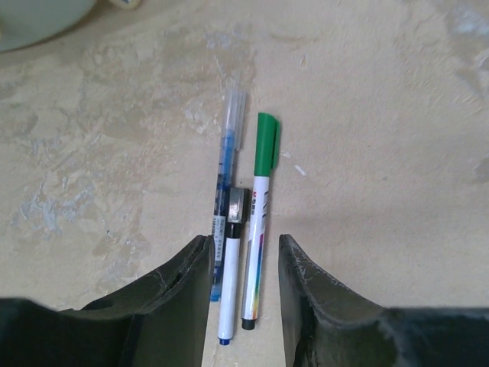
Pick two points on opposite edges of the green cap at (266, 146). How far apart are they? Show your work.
True size: about 4.0 cm
Endpoints: (265, 176), (269, 114)
Size in pixels = sqrt((269 - 265)^2 + (176 - 114)^2) = 62 px
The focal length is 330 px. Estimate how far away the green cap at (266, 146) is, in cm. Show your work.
Distance = focal length * true size / size in pixels = 330 * 4.0 / 62 = 21.3 cm
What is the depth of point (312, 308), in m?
0.070
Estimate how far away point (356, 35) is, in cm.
21.6
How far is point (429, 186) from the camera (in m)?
0.202
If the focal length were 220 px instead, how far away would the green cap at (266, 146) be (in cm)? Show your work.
Distance = focal length * true size / size in pixels = 220 * 4.0 / 62 = 14.2 cm
